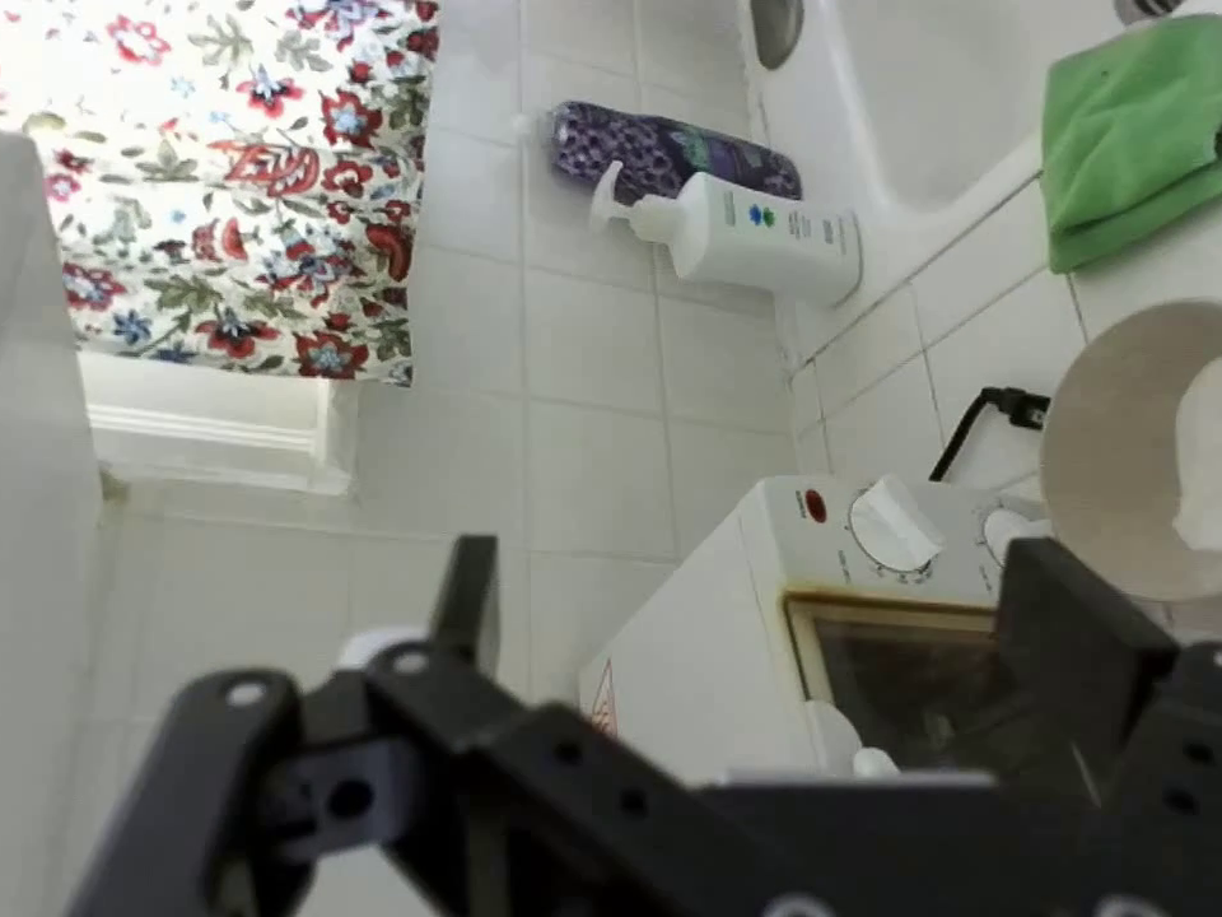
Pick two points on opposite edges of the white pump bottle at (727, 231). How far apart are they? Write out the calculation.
True span ~ 20.3 cm
Endpoints: (592, 207), (859, 255)
Span in pixels = sqrt((859 - 592)**2 + (255 - 207)**2) = 271 px
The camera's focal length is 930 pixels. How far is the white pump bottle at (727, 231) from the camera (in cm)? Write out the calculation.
Distance = focal length * true span / span in pixels = 930 * 20.3 / 271 = 69.7 cm
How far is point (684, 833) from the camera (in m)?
0.079
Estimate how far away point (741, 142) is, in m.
0.795
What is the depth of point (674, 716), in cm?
45.3
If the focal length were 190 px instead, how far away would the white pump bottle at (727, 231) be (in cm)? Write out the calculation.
Distance = focal length * true span / span in pixels = 190 * 20.3 / 271 = 14.2 cm
